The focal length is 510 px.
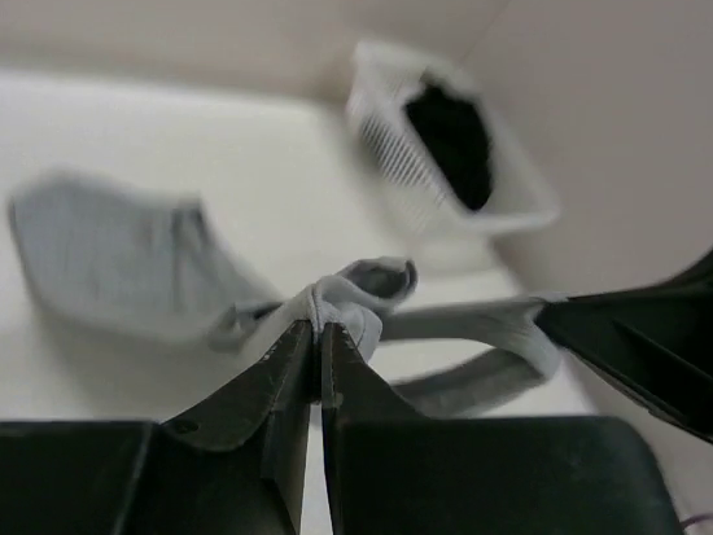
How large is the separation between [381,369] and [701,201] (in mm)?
465

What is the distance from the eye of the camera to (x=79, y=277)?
1.460 ft

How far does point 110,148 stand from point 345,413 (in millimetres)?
555

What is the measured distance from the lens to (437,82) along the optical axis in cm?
82.8

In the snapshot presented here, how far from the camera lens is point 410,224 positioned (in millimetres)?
736

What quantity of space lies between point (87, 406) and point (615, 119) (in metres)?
0.741

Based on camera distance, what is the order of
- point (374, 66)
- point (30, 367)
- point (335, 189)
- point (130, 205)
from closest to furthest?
point (30, 367) < point (130, 205) < point (335, 189) < point (374, 66)

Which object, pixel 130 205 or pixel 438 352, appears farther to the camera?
pixel 438 352

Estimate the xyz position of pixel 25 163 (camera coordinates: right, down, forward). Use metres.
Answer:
(-0.325, -0.102, 0.478)

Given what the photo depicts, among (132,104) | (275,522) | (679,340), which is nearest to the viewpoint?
(275,522)

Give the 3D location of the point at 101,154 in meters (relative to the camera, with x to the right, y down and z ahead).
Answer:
(-0.274, -0.121, 0.530)

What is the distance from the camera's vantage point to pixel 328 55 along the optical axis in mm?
773

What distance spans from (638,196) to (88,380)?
2.336 feet

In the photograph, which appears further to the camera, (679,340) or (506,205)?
(506,205)

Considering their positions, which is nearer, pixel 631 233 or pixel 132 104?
pixel 132 104

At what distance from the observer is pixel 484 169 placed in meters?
0.827

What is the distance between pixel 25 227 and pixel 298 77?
18.69 inches

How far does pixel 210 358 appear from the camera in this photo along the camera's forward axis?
468mm

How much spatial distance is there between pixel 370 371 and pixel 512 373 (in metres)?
0.169

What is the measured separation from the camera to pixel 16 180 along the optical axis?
0.464 meters

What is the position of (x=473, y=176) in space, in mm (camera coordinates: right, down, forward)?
(186, -144, 815)

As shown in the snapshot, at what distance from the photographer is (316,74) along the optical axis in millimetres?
795

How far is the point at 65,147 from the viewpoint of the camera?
51.2 cm
